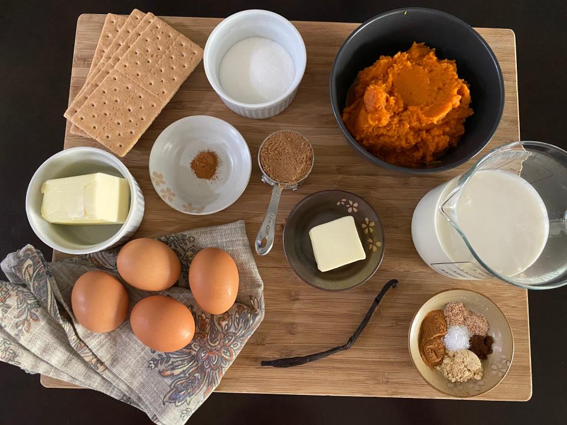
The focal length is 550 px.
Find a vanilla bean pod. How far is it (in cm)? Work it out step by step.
Pixel: (336, 349)
Opposite edges: (261, 365), (397, 284)
Span in the image = √((397 − 261)² + (365 − 284)²) = 158 px
Actual span ≈ 14.1 cm
Depth = focal length × actual span ÷ span in the image = 550 × 14.1 ÷ 158 = 49.1 cm
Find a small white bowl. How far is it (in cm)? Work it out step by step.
Pixel: (82, 233)
Opposite edges: (51, 156), (111, 246)
Span in the image = √((111 − 51)² + (246 − 156)²) = 108 px
Actual span ≈ 9.5 cm
Depth = focal length × actual span ÷ span in the image = 550 × 9.5 ÷ 108 = 48.4 cm
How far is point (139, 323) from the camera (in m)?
0.46
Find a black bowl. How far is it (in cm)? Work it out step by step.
Pixel: (446, 48)
Opposite edges: (351, 35), (502, 110)
Span in the image = √((502 − 351)² + (110 − 35)²) = 169 px
Actual span ≈ 14.4 cm
Depth = focal length × actual span ÷ span in the image = 550 × 14.4 ÷ 169 = 46.9 cm
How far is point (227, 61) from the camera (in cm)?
50.7
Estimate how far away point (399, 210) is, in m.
0.51
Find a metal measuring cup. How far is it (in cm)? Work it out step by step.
Pixel: (274, 200)
Opposite edges: (261, 255), (293, 132)
Span in the image = √((293 − 261)² + (255 − 132)²) = 127 px
Actual span ≈ 11.3 cm
Depth = focal length × actual span ÷ span in the image = 550 × 11.3 ÷ 127 = 48.9 cm
